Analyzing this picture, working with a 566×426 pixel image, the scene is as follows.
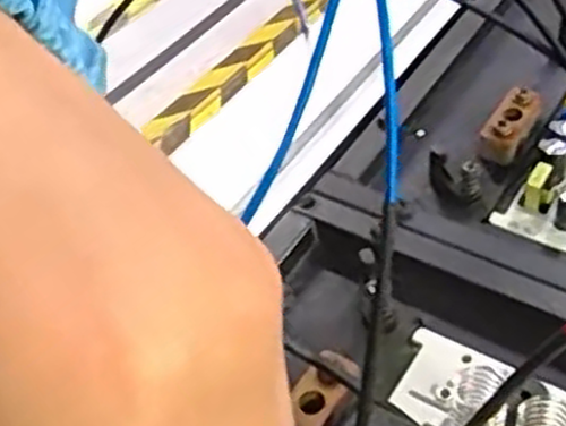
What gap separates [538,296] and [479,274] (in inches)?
0.72

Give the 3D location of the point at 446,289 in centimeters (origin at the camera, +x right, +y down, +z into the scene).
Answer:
(4.8, 2.2, 25.2)

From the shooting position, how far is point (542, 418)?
22.5cm

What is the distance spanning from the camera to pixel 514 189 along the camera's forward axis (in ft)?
0.95

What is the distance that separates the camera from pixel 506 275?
249 mm

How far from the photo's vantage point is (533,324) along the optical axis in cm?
23.8

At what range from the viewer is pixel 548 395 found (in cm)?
22.7

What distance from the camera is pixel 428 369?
0.799 feet

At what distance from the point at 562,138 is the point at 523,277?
59 millimetres

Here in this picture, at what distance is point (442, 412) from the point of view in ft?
0.77

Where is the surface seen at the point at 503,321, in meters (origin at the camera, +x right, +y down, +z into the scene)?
(0.062, 0.030, 0.242)

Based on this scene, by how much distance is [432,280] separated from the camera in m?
0.25

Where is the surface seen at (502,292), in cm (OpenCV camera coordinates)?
(6.2, 2.3, 24.6)

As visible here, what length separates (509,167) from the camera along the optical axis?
0.29m
